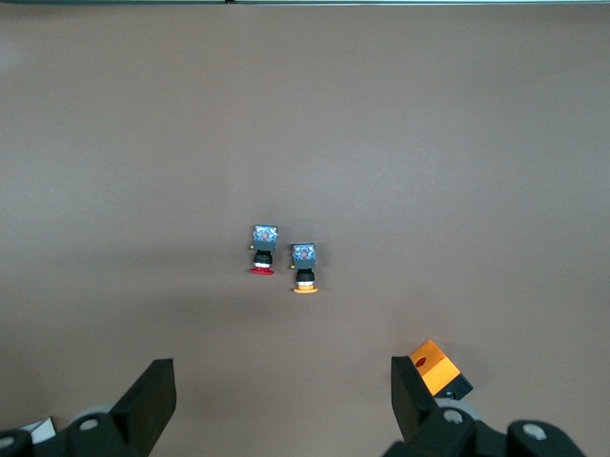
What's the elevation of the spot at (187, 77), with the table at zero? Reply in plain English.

It's 0.000 meters up.

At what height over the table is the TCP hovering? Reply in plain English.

I'd estimate 0.434 meters.

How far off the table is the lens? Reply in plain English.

It's 0.594 meters up.

